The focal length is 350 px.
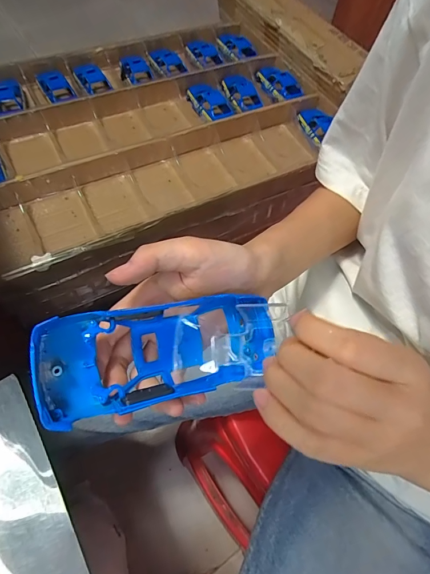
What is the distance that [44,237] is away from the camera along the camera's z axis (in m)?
0.496

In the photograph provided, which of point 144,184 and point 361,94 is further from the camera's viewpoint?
point 144,184

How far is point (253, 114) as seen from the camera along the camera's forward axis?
62.5 cm

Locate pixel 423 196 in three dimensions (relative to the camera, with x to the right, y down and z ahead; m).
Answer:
(0.135, -0.058, 0.228)

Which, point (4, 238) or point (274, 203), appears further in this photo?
point (274, 203)

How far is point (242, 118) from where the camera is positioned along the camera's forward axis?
2.044 ft

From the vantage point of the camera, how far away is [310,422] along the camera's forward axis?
0.494 ft

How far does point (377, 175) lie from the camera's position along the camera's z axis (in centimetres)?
29.0

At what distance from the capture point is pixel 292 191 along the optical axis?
60.1 cm

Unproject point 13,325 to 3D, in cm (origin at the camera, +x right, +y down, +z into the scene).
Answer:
(-45.6, 8.7, 79.0)

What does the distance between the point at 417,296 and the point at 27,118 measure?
622 millimetres

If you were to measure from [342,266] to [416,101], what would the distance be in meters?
0.173

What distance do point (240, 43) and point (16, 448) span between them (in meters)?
0.849

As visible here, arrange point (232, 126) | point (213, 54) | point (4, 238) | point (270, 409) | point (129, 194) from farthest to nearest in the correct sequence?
point (213, 54) > point (232, 126) > point (129, 194) > point (4, 238) > point (270, 409)

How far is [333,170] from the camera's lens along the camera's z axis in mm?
341

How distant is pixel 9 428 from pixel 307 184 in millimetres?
551

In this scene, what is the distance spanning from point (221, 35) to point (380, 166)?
71.7 cm

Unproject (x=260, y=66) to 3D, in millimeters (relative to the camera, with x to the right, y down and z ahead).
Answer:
(96, -469, 741)

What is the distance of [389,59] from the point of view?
0.238m

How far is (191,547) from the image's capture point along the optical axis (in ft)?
2.555

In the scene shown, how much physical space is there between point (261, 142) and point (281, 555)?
0.599m

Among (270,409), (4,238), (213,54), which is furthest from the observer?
(213,54)

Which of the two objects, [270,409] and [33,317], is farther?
[33,317]
